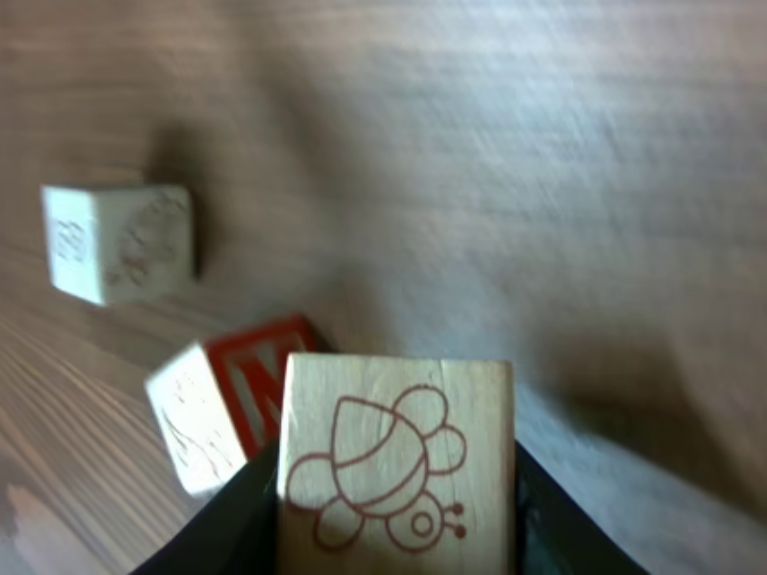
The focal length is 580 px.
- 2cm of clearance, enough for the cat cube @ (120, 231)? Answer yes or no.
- no
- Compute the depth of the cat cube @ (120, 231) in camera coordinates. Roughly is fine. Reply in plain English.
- The cat cube @ (120, 231) has a depth from the camera of 15cm.
